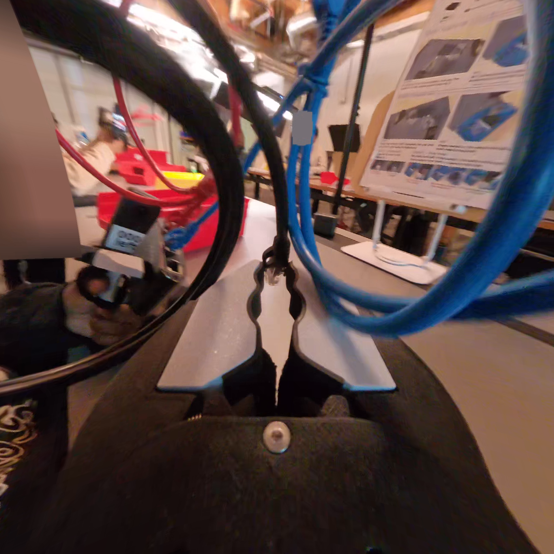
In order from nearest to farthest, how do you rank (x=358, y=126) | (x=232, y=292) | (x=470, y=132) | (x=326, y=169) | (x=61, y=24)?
1. (x=61, y=24)
2. (x=232, y=292)
3. (x=470, y=132)
4. (x=358, y=126)
5. (x=326, y=169)

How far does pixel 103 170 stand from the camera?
42.04 inches

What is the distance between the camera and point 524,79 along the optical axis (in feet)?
1.26

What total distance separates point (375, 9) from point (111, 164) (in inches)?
63.35

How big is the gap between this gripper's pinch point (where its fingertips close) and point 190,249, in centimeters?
43.9

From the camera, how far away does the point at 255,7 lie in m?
3.92

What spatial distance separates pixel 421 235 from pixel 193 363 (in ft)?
7.58

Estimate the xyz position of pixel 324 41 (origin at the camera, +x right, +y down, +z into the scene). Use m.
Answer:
(0.018, -0.088, 0.087)

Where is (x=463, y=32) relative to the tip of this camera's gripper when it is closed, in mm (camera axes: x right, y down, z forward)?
(361, -464, 305)

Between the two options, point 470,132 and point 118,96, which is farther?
point 470,132

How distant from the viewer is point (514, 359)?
322 mm

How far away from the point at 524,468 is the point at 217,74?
4975mm

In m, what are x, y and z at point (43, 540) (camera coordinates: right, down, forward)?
(-0.040, 0.045, 0.040)

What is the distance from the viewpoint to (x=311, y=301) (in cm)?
9.5

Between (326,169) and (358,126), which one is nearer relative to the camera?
(358,126)

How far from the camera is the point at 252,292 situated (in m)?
0.10

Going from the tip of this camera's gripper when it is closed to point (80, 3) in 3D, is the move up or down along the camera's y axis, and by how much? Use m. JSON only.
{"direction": "up", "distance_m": 0.058}

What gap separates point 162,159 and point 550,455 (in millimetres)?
2213

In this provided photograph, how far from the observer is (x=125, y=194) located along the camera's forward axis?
21.6 cm

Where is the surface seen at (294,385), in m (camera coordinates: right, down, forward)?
(0.018, 0.114, 0.244)

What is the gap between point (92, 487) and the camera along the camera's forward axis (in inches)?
1.78

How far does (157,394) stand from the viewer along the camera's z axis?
0.06 metres

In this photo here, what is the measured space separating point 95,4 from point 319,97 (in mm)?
74

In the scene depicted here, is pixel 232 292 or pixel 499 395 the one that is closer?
pixel 232 292

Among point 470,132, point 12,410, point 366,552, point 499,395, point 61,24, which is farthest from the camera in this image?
point 470,132

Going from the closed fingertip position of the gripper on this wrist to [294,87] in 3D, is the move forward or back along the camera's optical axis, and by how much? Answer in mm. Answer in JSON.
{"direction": "back", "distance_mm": 44}

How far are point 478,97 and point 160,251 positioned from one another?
1.992ft
